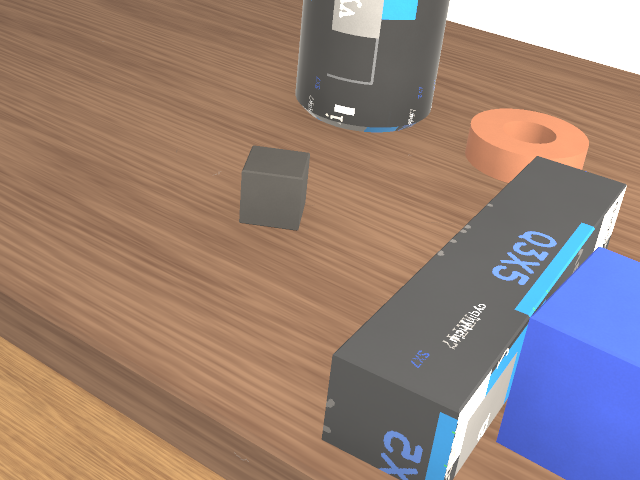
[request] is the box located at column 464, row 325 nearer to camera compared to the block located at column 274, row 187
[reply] Yep
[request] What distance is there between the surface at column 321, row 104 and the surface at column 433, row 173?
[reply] 86 mm
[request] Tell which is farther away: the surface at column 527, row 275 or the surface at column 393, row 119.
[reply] The surface at column 393, row 119
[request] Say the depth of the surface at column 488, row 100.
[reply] 604 mm
